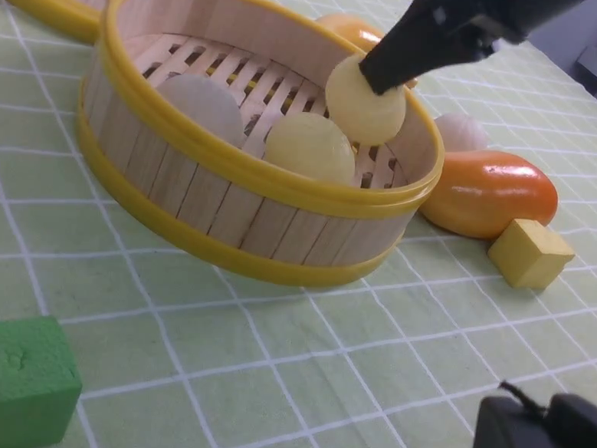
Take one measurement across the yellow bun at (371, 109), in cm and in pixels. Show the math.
Real span ~ 5.6 cm
Endpoints: (328, 78), (398, 129)
Span in pixels = sqrt((398 - 328)**2 + (129 - 78)**2) = 87 px
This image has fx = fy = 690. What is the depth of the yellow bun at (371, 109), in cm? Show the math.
Distance from the camera = focal length * real span / span in pixels = 690 * 5.6 / 87 = 44.4 cm
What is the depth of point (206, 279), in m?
0.353
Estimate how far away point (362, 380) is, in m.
0.348
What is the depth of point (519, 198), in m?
0.473
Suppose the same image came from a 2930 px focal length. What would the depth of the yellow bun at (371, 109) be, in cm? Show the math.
Distance from the camera = focal length * real span / span in pixels = 2930 * 5.6 / 87 = 188.6 cm
